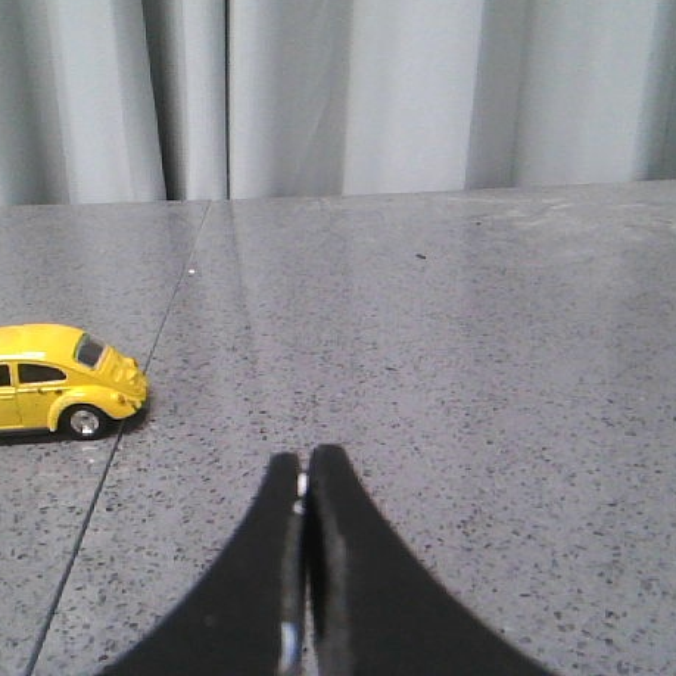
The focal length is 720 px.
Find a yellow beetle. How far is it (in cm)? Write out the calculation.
Location: (43, 374)
Edges: (10, 325), (17, 430)
Size in pixels = √((17 - 10)² + (430 - 325)²) = 105 px
True size ≈ 4.7 cm
Depth = focal length · true size / size in pixels = 720 · 4.7 / 105 = 32.2 cm
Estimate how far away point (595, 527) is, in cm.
24.8
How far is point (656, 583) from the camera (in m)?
0.224
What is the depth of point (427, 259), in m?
0.513
